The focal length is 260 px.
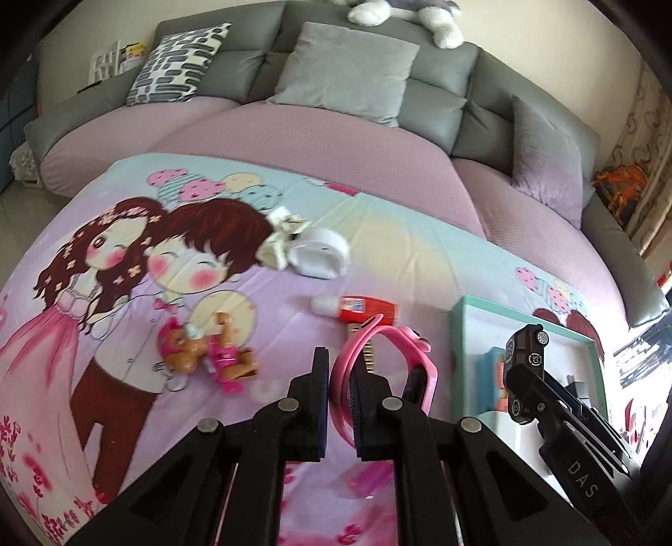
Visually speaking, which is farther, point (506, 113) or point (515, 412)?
point (506, 113)

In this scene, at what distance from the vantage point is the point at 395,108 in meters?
0.637

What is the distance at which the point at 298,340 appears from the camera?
8.29 inches

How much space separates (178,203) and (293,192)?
0.511 ft

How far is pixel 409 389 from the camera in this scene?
111 mm

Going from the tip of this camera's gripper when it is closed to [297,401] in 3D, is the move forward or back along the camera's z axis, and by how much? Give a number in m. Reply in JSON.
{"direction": "back", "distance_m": 0.052}

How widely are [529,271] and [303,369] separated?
0.408m

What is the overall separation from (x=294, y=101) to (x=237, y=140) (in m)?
0.321

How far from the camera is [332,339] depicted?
21.8 cm

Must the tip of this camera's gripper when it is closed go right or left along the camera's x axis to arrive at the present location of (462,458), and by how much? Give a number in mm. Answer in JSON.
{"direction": "right", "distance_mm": 36}

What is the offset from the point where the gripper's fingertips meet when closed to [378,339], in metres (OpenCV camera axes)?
(0.040, 0.010, 0.096)

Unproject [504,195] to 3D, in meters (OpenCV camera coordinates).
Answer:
(0.462, -0.255, 0.561)

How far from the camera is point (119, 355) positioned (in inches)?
6.21

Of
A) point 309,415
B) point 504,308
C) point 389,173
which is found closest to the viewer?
point 309,415

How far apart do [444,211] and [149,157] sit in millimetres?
564

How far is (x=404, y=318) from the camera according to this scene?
0.244m

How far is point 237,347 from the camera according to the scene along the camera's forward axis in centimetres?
19.5

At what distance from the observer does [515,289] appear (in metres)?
0.309

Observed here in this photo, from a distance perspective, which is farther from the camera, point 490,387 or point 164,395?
point 490,387

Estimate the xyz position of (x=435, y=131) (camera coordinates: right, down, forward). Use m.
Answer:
(0.352, -0.552, 0.732)

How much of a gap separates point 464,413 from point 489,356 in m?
0.072

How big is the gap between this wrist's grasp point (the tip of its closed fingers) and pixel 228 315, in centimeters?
9.2

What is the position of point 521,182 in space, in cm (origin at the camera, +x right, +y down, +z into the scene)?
(60.5, -34.8, 62.3)

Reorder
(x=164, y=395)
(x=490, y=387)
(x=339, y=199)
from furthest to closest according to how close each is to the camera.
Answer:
(x=339, y=199)
(x=490, y=387)
(x=164, y=395)

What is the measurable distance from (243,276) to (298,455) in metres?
0.195

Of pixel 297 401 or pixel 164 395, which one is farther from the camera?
pixel 164 395

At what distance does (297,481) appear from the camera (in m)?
0.142
